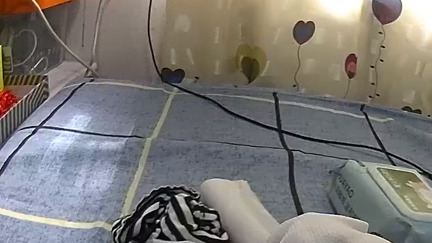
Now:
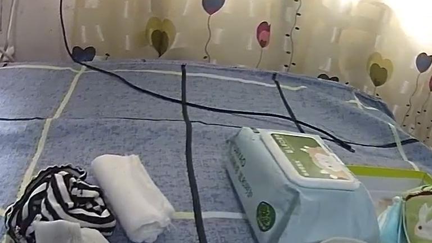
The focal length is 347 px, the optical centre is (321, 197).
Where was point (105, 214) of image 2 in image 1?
[224, 237]
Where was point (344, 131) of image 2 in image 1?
[431, 163]
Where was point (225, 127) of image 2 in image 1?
[324, 157]
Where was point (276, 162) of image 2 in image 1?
[387, 195]
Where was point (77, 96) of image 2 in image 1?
[173, 117]
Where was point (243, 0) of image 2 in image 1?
[331, 32]
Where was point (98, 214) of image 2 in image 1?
[219, 237]
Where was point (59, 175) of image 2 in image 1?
[180, 196]
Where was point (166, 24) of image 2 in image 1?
[256, 52]
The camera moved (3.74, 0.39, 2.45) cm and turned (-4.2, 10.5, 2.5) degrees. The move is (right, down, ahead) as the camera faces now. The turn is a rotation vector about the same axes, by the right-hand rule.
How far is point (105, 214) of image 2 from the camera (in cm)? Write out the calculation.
Same point in image 1: (224, 237)
Lens distortion: too large to triangulate
Depth by eye ≈ 21.0 cm
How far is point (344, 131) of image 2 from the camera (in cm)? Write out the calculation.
Same point in image 1: (431, 163)
Lens distortion: too large to triangulate
Depth by eye ≈ 54.2 cm
